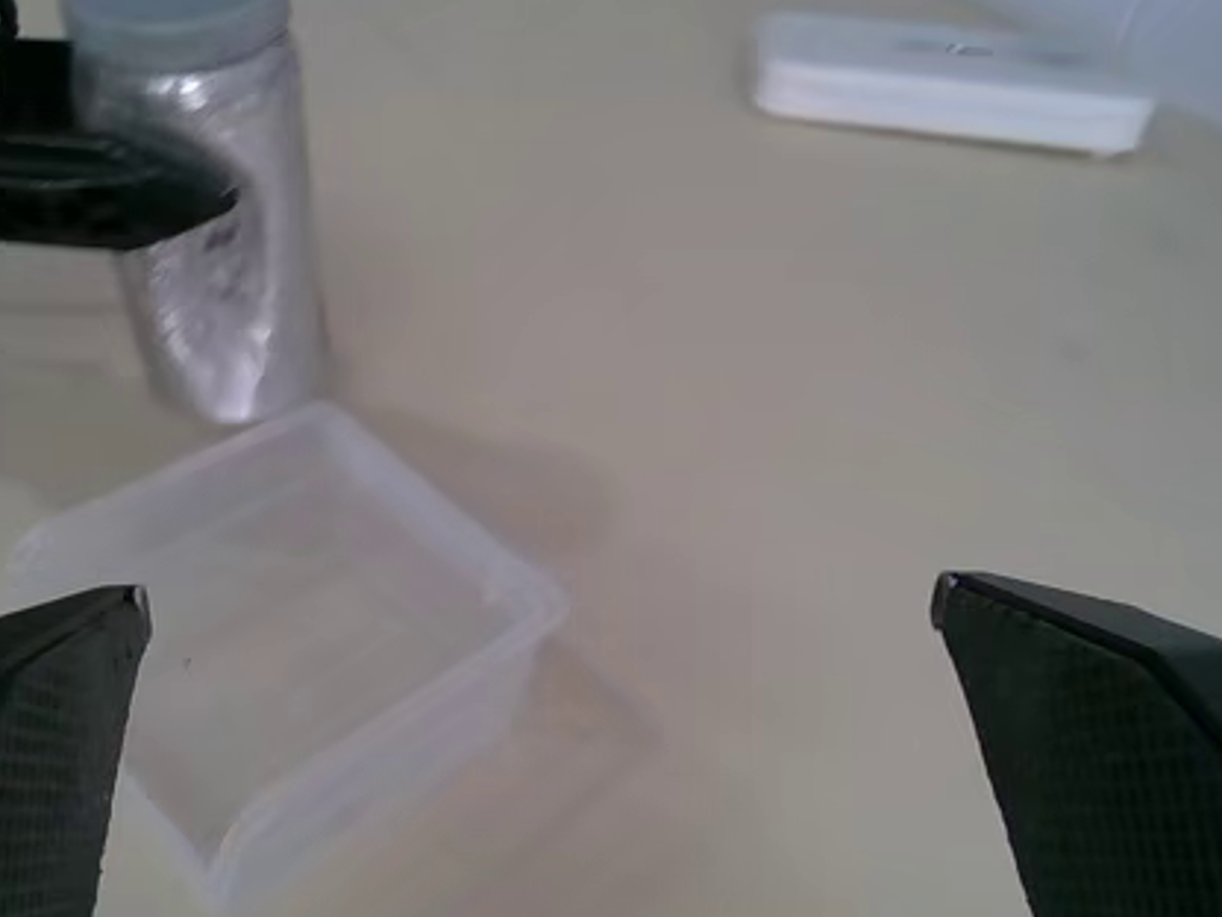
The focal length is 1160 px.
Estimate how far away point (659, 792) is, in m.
0.31
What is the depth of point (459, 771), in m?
0.31
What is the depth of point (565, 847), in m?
0.29
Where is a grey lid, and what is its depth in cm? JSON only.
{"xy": [192, 4], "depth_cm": 29.2}
